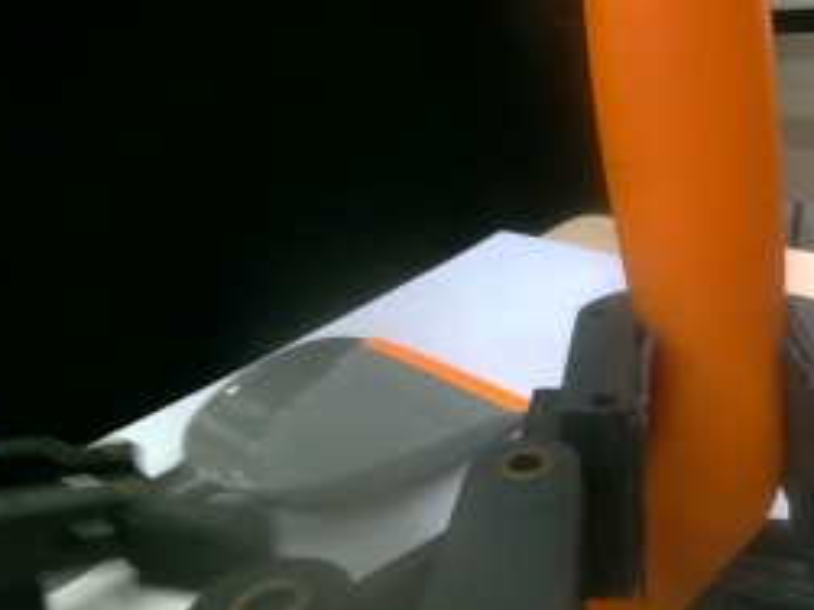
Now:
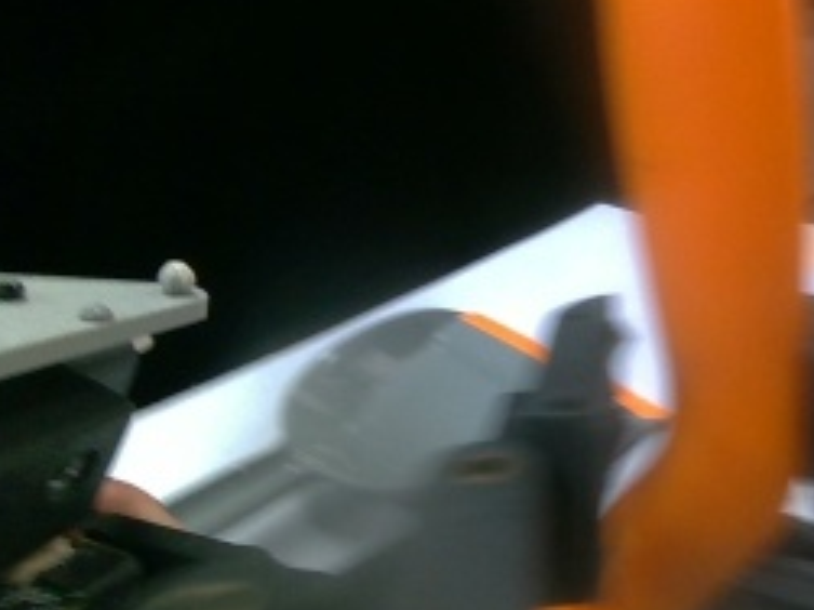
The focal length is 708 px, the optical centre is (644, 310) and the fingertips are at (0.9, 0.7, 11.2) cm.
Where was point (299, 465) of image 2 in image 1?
[200, 480]
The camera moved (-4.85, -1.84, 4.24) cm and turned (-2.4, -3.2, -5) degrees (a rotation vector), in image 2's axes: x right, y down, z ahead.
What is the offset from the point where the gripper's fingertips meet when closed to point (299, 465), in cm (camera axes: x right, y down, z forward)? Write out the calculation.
Match in image 1: (200, 480)
Lens distortion: small
With the camera's turn undone = (200, 480) rotated by (2.4, 3.2, 5) degrees = (245, 408)
Disparity in y = 408 - 465 = -57 px
Pixels from centre = 408 - 310 = 98 px
Depth = (focal length * move down - pixels from centre * move ahead) / disparity = (708 * (-1.84) - 98 * 4.24) / (-57) = (-1302.72 - 415.52) / (-57) = -1718.24 / (-57) = 30.1 cm
Right of the camera = (x - centre x) * depth / focal length = (299 - 644) * 30.1 / 708 = -14.7 cm
Down from the camera = (y - centre y) * depth / focal length = (465 - 310) * 30.1 / 708 = 6.6 cm
Offset = (right, down, depth) - fingertips = (-14.7, 6.6, 30.1) - (0.9, 0.7, 11.2) = (-15.6, 5.9, 18.9) cm
Would the fingertips close on that exact spot? no
